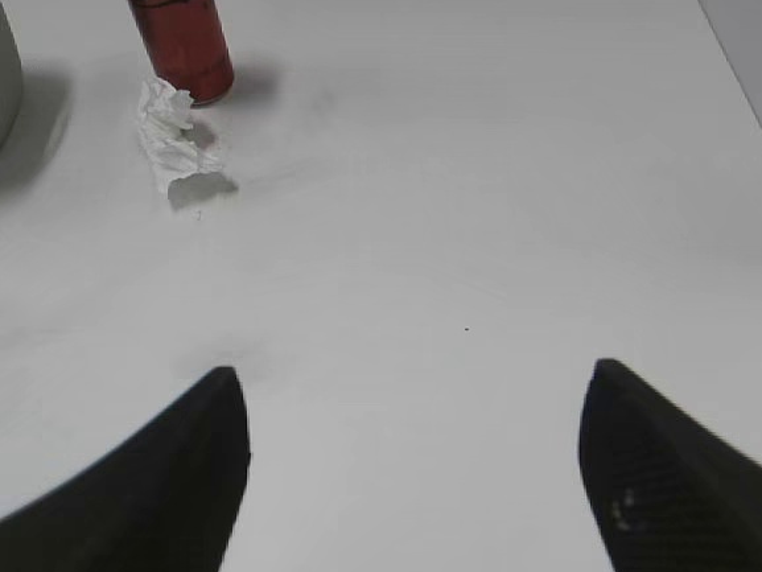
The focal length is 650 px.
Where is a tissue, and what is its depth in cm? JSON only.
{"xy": [177, 159], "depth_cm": 43.8}
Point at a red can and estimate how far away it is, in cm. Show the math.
Location: (177, 20)
Endpoints: (148, 52), (219, 25)
Apparent size = sqrt((219 - 148)^2 + (52 - 25)^2) = 76 px
True size ≈ 5.3 cm
Distance from the camera = focal length * true size / apparent size = 650 * 5.3 / 76 = 45.3 cm
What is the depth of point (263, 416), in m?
0.35
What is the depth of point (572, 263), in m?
0.42
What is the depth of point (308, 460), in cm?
34.1
